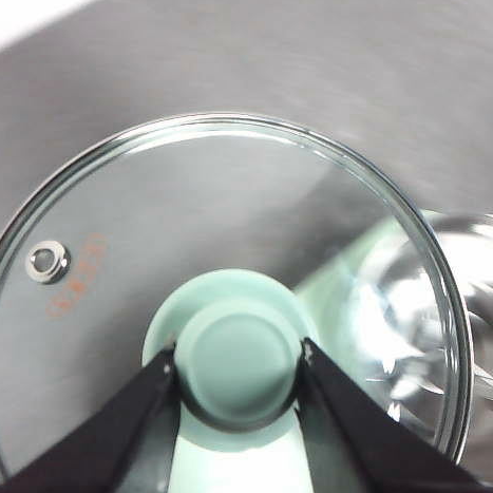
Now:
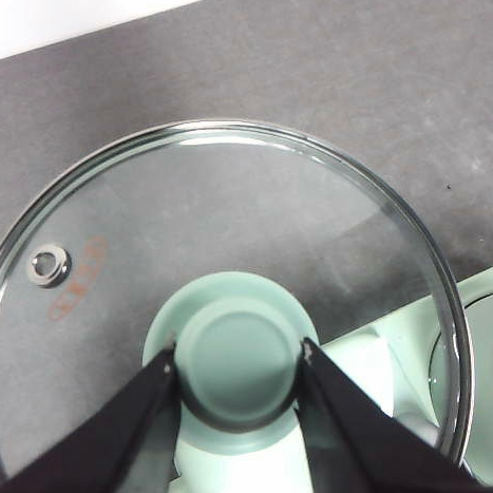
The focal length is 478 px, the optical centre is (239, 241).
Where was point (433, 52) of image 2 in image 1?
[292, 28]
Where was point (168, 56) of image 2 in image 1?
[22, 88]
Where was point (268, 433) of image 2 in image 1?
moved
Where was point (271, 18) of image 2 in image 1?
[124, 27]
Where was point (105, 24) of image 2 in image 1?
out of view
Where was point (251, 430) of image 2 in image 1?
moved
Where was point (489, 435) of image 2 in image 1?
hidden
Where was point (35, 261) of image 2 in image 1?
moved
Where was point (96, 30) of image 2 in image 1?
out of view
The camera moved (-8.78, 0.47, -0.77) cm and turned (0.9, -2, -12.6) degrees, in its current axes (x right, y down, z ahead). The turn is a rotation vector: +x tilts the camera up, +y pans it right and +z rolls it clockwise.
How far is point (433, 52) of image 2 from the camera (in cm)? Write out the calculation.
In image 1: (292, 28)
Lens distortion: small
Without the rotation = (292, 28) rotated by (-0.9, 2, 12.6) degrees = (353, 54)
Disparity in x = 353 − 433 = -80 px
Pixels from centre = 353 − 239 = 114 px
Depth = (focal length × move right − pixels from centre × move ahead) ÷ disparity = (478 × (-8.78) − 114 × (-0.77)) ÷ (-80) = (-4196.84 − (-87.78)) ÷ (-80) = -4109.06 ÷ (-80) = 51.4 cm
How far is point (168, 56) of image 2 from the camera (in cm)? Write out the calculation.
In image 1: (22, 88)
Lens distortion: small
Without the rotation = (22, 88) rotated by (-0.9, 2, 12.6) degrees = (80, 57)
Disparity in x = 80 − 168 = -88 px
Pixels from centre = 80 − 239 = -159 px
Depth = (focal length × move right − pixels from centre × move ahead) ÷ disparity = (478 × (-8.78) − (-159) × (-0.77)) ÷ (-88) = (-4196.84 − 122.43) ÷ (-88) = -4319.27 ÷ (-88) = 49.1 cm
